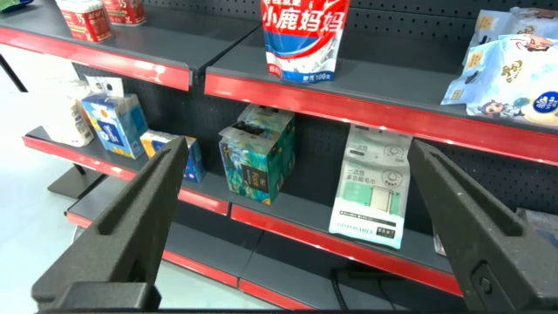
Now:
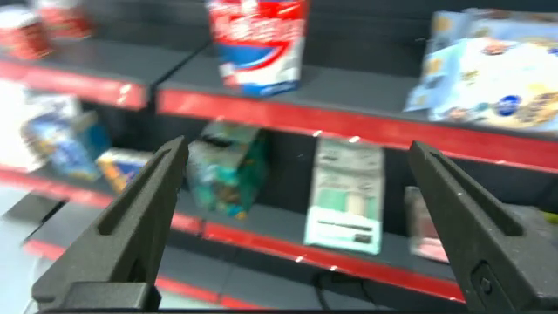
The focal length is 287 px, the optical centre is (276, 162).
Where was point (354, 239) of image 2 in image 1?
[376, 232]
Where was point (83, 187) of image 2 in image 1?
[122, 165]
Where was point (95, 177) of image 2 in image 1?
[135, 155]
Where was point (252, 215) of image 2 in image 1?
[277, 202]
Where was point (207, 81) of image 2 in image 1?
[248, 68]
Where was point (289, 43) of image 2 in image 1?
[329, 34]
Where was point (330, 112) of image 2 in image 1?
[365, 102]
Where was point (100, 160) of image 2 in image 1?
[141, 139]
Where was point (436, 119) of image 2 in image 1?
[472, 113]
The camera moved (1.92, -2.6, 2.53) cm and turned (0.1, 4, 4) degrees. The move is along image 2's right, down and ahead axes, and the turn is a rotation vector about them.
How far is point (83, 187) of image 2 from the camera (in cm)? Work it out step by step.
Match in image 1: (122, 165)
Lens distortion: small
With the camera's turn undone = (122, 165) rotated by (-0.1, -4, -4) degrees = (96, 178)
Shift in x = 96 - 83 = 13 px
Pixels from centre = 96 - 276 = -180 px
Depth = (focal length * move right - pixels from centre * move ahead) / shift = (287 * 1.92 - (-180) * 2.53) / 13 = (551.04 - (-455.4)) / 13 = 1006.44 / 13 = 77.4 cm
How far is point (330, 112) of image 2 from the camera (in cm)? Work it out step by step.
Match in image 1: (365, 102)
Lens distortion: small
With the camera's turn undone = (365, 102) rotated by (-0.1, -4, -4) degrees = (339, 98)
Shift in y = 98 - 112 = -14 px
Pixels from centre = 98 - 162 = -64 px
Depth = (focal length * move down - pixels from centre * move ahead) / shift = (287 * (-2.6) - (-64) * 2.53) / (-14) = (-746.2 - (-161.92)) / (-14) = -584.28 / (-14) = 41.7 cm
